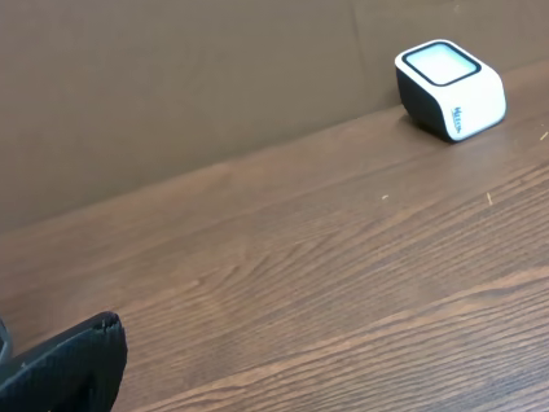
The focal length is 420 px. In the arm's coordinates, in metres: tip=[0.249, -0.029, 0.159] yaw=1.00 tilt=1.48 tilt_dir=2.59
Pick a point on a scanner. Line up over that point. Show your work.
Scanner: pixel (449, 88)
Going straight down, the gripper lands: below the image
Error right in the image ≈ 0.107 m
Error up in the image ≈ 0.409 m
Image right, in the arm's axes = (cos(yaw), sin(yaw)) = (cos(1.00), sin(1.00)) = (0.540, 0.841)
Image up, in the arm's axes = (-sin(yaw), cos(yaw)) = (-0.841, 0.540)
Move = error right × image right + error up × image up = 0.107 × (0.540, 0.841) + 0.409 × (-0.841, 0.540) = (-0.286, 0.311) m
Goal = tip + move = (0.249, -0.029) + (-0.286, 0.311) = (-0.037, 0.282) m
Distance to move = √((-0.286)² + 0.311²) = 0.423 m
Lined up to begin with (within 0.02 m)? 0.423 ≥ 0.02, so no
